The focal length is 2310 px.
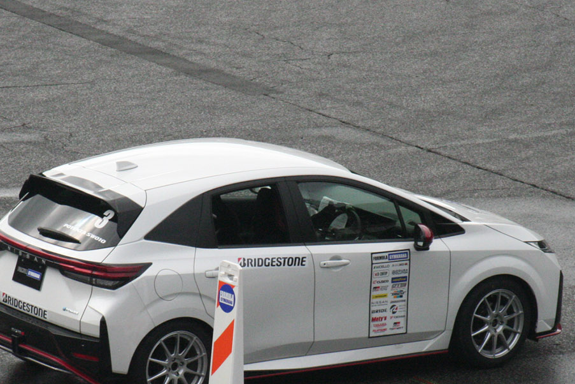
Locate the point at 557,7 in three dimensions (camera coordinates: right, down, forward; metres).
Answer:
(5.36, -3.66, 46.04)

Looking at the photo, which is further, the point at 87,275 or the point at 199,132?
the point at 199,132

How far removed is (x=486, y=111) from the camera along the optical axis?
34970 mm

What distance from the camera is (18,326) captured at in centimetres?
1552

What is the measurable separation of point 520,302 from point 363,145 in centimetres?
1341

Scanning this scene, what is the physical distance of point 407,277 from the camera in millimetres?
16870

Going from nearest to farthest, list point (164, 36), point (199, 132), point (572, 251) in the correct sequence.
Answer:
point (572, 251) < point (199, 132) < point (164, 36)

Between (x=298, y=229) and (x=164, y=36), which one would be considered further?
(x=164, y=36)

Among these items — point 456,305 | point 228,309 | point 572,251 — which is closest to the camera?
point 228,309

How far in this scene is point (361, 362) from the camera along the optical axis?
16727mm

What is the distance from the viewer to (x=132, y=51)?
37730 millimetres

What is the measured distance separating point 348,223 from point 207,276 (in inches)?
66.3

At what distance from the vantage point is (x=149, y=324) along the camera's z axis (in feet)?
48.8

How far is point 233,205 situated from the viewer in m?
15.9

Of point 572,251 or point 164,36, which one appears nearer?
point 572,251

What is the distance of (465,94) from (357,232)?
19833 millimetres

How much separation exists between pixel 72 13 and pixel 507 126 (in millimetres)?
10269

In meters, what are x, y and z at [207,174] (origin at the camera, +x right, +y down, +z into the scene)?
(-0.55, -0.12, 15.93)

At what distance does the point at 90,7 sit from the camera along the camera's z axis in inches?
1648

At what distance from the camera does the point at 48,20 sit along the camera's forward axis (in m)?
40.0

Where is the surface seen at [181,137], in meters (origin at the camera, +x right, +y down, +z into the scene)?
(-1.40, -0.72, 30.53)

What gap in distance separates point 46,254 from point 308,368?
7.27 ft

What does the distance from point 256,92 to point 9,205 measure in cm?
1004
